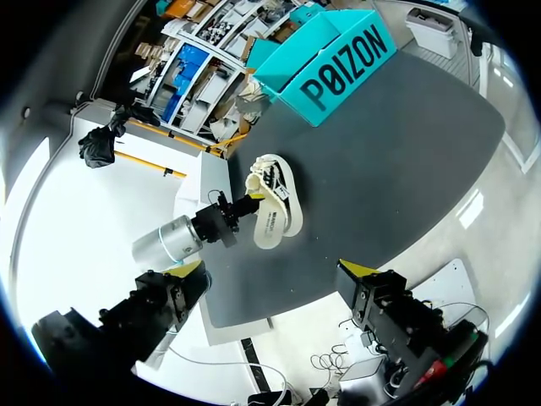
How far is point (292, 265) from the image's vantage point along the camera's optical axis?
0.416 metres

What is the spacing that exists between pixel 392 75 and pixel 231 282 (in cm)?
82.5

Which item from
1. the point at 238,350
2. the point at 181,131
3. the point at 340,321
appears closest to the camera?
the point at 340,321

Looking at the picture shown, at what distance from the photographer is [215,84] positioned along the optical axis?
1.749 metres

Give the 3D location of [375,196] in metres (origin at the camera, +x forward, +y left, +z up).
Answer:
(0.310, -0.204, 0.010)

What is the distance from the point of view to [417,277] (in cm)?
66.4

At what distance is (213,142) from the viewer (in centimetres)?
253.8

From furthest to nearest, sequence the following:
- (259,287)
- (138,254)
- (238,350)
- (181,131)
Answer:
(181,131) > (238,350) > (259,287) > (138,254)

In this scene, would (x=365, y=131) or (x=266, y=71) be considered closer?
(x=365, y=131)

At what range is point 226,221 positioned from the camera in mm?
399

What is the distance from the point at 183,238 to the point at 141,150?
6.983ft

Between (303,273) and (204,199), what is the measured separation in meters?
0.410

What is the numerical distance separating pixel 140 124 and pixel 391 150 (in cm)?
226.4

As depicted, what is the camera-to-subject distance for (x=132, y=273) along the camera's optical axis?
3.483 feet

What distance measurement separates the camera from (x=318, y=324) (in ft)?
3.298

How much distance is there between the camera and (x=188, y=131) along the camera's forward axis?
7.113 ft

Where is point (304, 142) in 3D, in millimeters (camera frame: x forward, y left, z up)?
(486, -93, 169)

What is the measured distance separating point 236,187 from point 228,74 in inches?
78.39

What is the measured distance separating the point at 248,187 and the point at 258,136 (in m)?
0.296

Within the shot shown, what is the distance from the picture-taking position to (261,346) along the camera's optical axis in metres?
1.295

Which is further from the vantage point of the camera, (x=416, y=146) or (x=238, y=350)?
(x=238, y=350)

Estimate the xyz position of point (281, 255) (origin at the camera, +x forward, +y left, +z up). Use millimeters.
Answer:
(446, -25, -138)

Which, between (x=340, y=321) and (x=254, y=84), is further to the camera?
(x=254, y=84)
